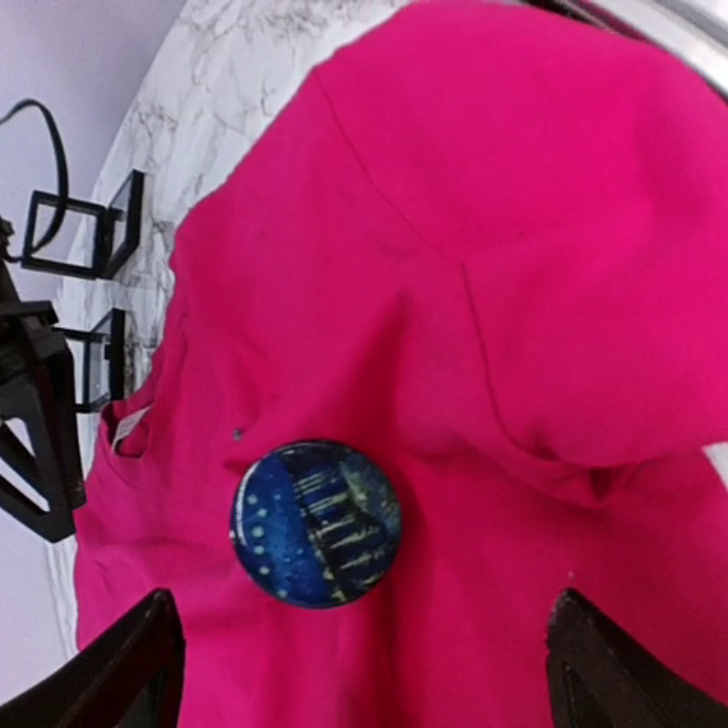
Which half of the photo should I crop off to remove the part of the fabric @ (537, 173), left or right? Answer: right
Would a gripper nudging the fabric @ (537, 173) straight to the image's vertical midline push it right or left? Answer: left
